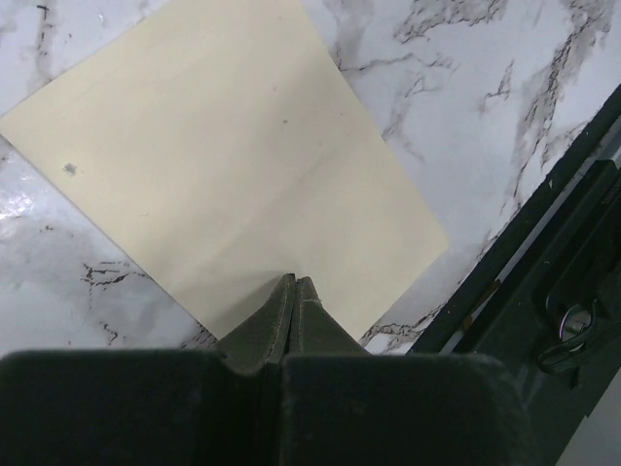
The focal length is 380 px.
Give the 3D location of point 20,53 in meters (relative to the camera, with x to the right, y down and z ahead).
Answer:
(-0.083, -0.052, 0.110)

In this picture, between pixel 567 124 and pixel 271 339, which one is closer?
pixel 271 339

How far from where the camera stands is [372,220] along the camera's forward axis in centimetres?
16.7

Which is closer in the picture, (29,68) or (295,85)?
(29,68)

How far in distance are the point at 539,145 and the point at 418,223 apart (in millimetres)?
94

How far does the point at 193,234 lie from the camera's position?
0.14 metres

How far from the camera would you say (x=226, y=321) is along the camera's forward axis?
14.3 centimetres

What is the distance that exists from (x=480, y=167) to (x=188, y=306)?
0.15 metres

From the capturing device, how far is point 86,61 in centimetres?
11.7

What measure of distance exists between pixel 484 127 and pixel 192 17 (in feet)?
0.47

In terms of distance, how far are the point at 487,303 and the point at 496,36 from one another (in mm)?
144

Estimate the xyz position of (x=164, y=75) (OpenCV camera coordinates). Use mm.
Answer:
(-49, -52, 126)

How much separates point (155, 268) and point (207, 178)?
1.43 inches

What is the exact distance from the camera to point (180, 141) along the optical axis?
130mm

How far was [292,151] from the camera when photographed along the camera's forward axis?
0.484 ft

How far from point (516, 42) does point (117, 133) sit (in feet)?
0.64

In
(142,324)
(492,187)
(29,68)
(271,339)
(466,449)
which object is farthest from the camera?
(492,187)

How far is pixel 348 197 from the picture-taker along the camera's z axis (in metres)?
0.16

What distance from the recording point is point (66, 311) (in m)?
0.12

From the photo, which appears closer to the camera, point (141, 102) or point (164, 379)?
point (164, 379)

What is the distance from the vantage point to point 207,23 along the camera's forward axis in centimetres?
13.0

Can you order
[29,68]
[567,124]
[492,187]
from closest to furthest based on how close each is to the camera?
1. [29,68]
2. [492,187]
3. [567,124]

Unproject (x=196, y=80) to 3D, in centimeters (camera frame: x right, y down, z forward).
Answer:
(-3.9, -5.2, 13.1)
